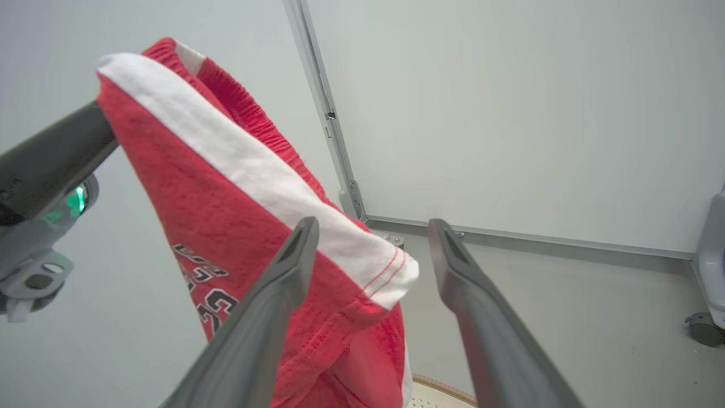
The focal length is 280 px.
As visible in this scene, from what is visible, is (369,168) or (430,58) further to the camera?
(369,168)

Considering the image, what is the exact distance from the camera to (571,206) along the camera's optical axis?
2.272ft

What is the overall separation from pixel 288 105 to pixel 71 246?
555mm

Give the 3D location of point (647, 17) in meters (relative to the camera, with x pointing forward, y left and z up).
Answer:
(0.467, -0.517, 0.338)

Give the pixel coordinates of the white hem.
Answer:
(362, 254)

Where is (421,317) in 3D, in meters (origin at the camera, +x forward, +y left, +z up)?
(0.733, -0.158, -0.300)

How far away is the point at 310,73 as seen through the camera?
836mm

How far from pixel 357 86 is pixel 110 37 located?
0.600 metres

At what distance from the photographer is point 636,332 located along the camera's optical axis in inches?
21.62

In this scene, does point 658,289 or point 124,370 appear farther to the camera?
point 658,289

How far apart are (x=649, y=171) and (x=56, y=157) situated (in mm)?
876

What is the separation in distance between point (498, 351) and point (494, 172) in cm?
78.3

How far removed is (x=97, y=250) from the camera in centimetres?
47.9

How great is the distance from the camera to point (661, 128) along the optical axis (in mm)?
527

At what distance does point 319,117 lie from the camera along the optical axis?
87.2 centimetres

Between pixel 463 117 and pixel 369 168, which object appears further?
pixel 369 168

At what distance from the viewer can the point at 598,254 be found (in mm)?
727

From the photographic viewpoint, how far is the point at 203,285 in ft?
0.495
